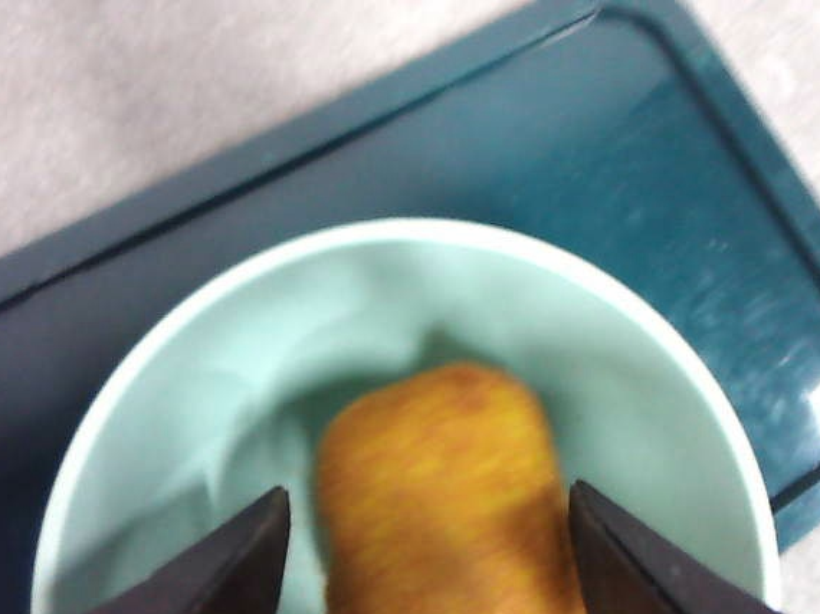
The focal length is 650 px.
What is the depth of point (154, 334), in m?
0.110
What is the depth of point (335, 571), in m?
0.121
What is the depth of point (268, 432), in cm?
15.9
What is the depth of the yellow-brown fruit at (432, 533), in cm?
12.4
